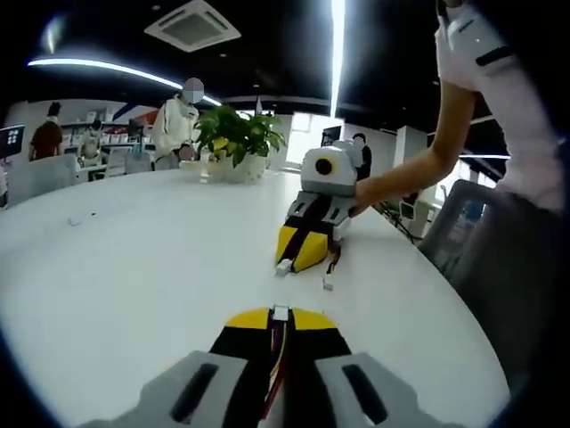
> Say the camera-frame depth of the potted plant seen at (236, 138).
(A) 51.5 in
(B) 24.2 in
B
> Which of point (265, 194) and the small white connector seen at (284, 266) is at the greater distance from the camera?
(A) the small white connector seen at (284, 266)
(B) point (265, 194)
B
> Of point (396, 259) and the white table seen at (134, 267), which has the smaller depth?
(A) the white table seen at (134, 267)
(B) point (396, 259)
A
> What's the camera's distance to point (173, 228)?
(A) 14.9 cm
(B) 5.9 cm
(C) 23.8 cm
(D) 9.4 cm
C
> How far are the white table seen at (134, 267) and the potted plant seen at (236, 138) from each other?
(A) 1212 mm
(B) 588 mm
B
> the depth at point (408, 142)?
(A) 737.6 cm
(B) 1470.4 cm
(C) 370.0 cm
C
